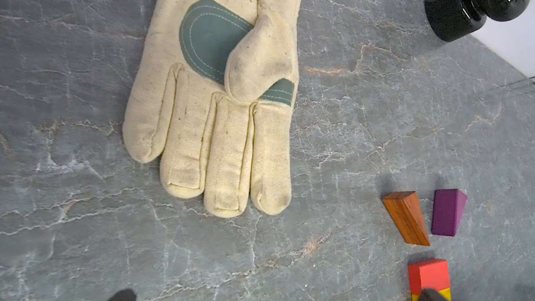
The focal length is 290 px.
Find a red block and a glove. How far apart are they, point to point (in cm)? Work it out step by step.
Red block: pixel (429, 275), depth ≈ 33.3 cm
Glove: pixel (212, 97), depth ≈ 22.7 cm
Offset in the image plane ≈ 29.2 cm
Depth offset = 33.3 - 22.7 = 10.6 cm
Total distance = √(offset in the image plane² + depth offset²) = √(29.2² + 10.6²) = 31.1 cm
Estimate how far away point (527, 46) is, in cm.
59.7
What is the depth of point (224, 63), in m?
0.237
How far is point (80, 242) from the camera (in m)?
0.179
